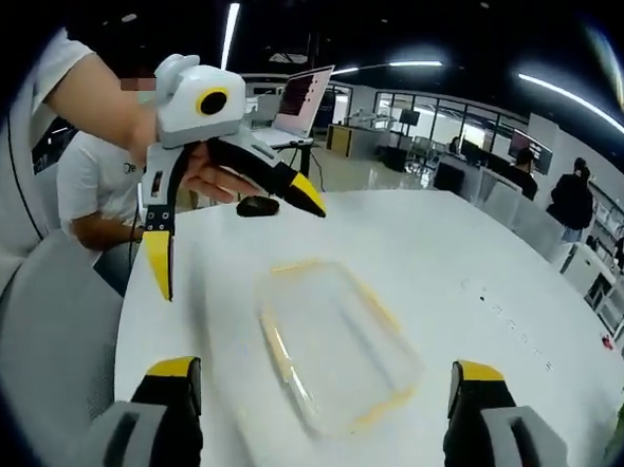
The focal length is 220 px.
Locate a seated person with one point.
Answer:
(93, 185)

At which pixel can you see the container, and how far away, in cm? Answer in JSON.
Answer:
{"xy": [337, 343], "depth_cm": 24.2}

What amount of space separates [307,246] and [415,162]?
523.3 cm

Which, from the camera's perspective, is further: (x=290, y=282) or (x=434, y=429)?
(x=290, y=282)

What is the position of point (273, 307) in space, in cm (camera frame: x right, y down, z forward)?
(-5.2, 9.9, 28.4)

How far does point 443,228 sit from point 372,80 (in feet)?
21.122

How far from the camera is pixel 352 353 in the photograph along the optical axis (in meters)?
0.231

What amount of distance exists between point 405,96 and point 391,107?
0.531 m

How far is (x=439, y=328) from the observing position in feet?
0.863

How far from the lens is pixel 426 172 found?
443.8cm

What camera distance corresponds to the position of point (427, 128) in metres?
4.710

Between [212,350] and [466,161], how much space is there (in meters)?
4.440

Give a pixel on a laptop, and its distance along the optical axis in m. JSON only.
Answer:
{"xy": [305, 95], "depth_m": 0.614}

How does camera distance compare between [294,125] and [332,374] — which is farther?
[294,125]

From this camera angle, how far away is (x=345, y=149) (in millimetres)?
4600

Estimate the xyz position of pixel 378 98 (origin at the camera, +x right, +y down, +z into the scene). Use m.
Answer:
(1.884, -4.056, 5.534)

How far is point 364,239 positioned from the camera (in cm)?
45.2

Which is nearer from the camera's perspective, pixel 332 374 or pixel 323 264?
pixel 332 374

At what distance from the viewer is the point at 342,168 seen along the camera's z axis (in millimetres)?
3861

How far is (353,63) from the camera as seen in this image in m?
4.221
